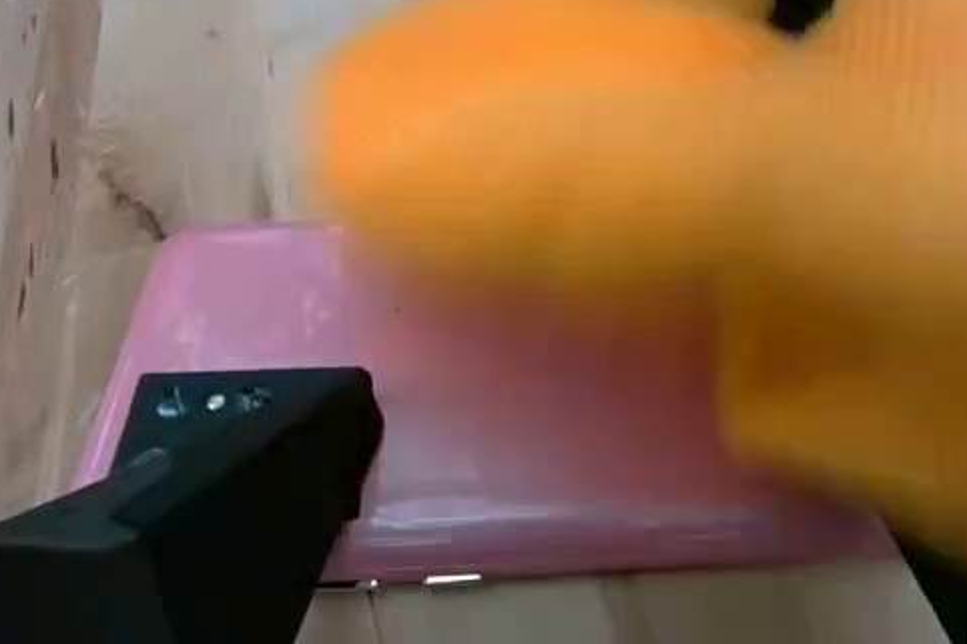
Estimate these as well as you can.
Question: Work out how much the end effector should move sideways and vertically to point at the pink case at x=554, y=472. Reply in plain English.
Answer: Shift 0.010 meters to the left and 0.008 meters down.

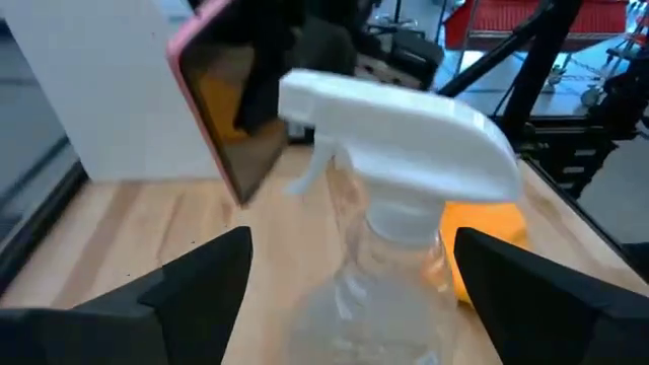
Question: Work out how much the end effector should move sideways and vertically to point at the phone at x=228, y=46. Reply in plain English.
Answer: Shift 0.065 meters to the left and 0.066 meters up.

